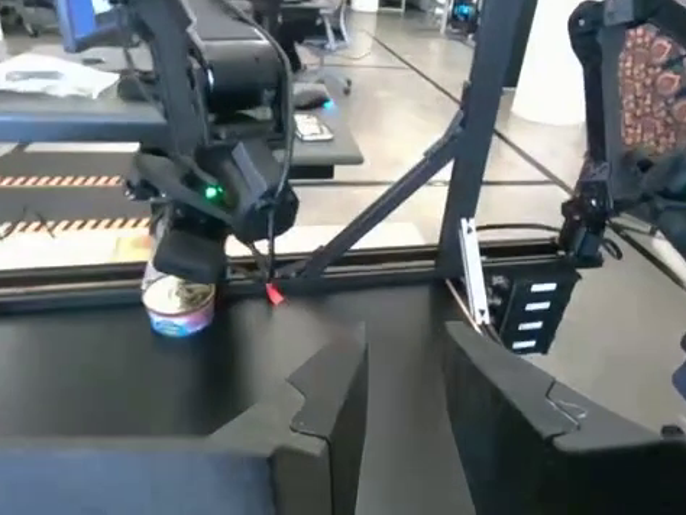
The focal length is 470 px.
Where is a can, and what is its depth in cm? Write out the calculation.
Location: (177, 298)
Edge pixels: (143, 299), (212, 316)
Span in the image = √((212 - 143)² + (316 - 299)²) = 71 px
Physical span ≈ 8.3 cm
Distance from the camera = focal length × physical span / span in the image = 470 × 8.3 / 71 = 54.9 cm
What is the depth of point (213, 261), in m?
0.474
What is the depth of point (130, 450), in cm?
3.5
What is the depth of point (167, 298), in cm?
56.8
